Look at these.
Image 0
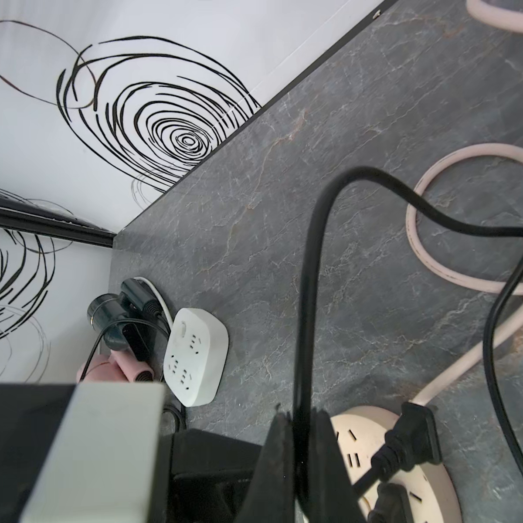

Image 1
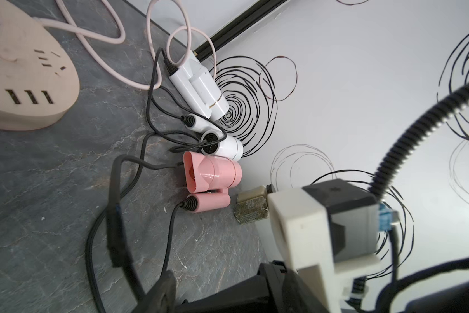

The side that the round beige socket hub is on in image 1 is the left.
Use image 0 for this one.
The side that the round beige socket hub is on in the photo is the right.
